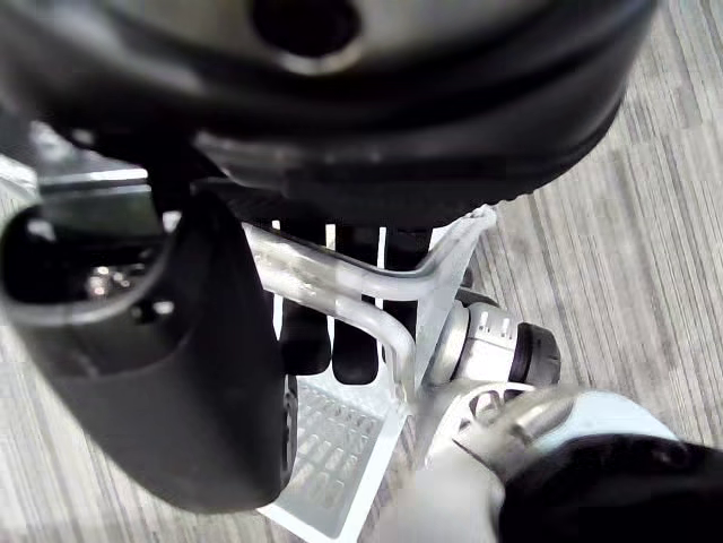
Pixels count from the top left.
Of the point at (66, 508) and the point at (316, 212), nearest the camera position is the point at (316, 212).
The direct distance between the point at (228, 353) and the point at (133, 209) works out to 2.5 cm.
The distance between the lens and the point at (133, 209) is 4.6 cm.
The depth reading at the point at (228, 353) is 5.4 cm.
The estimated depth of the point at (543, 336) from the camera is 26.5 cm.
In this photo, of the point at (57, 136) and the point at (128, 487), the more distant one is the point at (128, 487).
